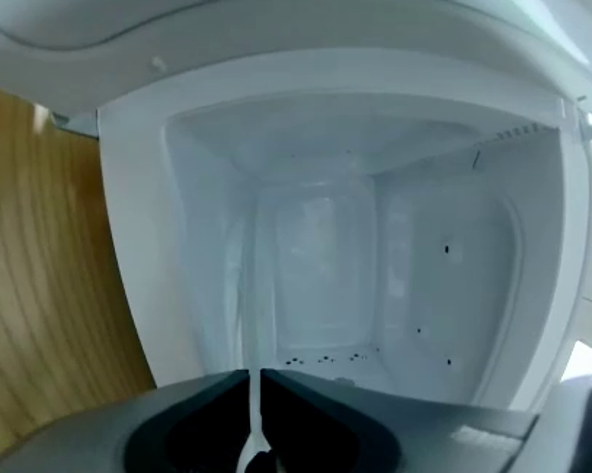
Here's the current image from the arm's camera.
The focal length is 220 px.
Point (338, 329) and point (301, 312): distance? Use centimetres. approx. 6.6 centimetres
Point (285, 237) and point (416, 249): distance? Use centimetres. approx. 16.6 centimetres
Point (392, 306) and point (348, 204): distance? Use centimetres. approx. 15.5 centimetres
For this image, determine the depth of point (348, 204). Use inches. approx. 12.0 inches
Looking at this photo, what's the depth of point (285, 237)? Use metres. approx. 0.302 metres
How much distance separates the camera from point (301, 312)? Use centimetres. approx. 31.7 centimetres
